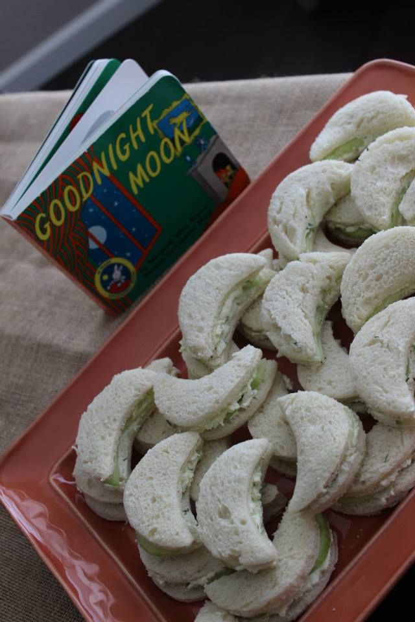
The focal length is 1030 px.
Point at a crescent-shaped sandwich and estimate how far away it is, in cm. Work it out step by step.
Position in the image: (236, 507)
Edges: (236, 568), (240, 442)
Apparent size = sqrt((240 - 236)^2 + (568 - 442)^2) = 126 px
Actual size ≈ 7.4 cm
Distance from the camera = focal length * actual size / apparent size = 1030 * 7.4 / 126 = 60.5 cm
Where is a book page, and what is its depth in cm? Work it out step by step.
Position in the image: (89, 123)
Edges: (4, 214), (139, 66)
Apparent size = sqrt((139 - 4)^2 + (214 - 66)^2) = 200 px
Actual size ≈ 14.1 cm
Distance from the camera = focal length * actual size / apparent size = 1030 * 14.1 / 200 = 72.6 cm
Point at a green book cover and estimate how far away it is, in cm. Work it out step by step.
Position in the image: (136, 196)
Edges: (68, 272), (206, 120)
Apparent size = sqrt((206 - 68)^2 + (272 - 120)^2) = 205 px
Actual size ≈ 15.2 cm
Distance from the camera = focal length * actual size / apparent size = 1030 * 15.2 / 205 = 76.4 cm
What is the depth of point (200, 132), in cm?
76.9
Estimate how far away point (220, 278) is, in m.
0.679
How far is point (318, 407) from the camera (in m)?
0.605
